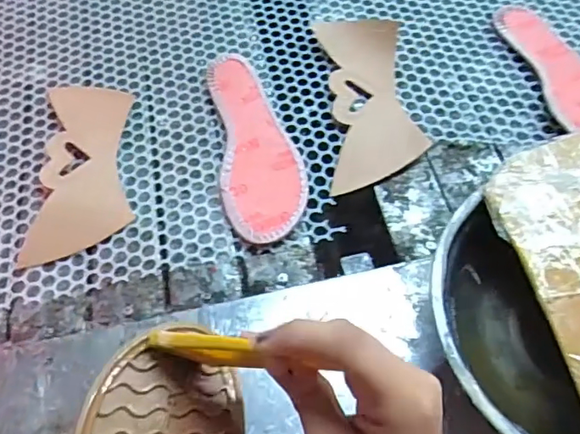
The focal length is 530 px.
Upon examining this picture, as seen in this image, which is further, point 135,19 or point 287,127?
point 135,19

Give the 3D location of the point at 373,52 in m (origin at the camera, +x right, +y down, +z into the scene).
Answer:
(0.091, -0.178, 0.580)

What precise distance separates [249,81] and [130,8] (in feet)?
0.68

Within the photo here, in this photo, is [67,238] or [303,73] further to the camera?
[303,73]

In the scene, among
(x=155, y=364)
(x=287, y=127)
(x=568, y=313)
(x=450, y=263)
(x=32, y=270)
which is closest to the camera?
(x=155, y=364)

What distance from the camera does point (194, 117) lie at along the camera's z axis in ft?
1.84

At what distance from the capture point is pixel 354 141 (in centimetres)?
52.7

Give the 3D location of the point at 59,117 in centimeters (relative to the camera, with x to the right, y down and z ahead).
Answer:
(-24.2, -10.5, 56.1)

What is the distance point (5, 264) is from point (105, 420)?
27.1 centimetres

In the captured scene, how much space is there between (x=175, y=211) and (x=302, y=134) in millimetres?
148

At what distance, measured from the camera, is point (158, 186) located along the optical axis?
51.8cm

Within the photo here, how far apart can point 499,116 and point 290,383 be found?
15.98 inches

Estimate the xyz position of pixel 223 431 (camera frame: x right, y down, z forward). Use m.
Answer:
(-0.036, 0.118, 0.292)

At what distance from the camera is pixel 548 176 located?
38.0 centimetres

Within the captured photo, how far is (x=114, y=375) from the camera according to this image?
28.1 centimetres

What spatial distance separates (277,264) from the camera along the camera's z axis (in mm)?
469

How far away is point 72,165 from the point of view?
0.52 metres

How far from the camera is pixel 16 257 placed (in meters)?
0.48

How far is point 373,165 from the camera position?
513mm

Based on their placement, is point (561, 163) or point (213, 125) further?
point (213, 125)

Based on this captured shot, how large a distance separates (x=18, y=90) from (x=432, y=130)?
44.7cm

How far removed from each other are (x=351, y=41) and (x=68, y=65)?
0.32 m

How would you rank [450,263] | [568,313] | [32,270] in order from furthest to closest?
1. [32,270]
2. [450,263]
3. [568,313]
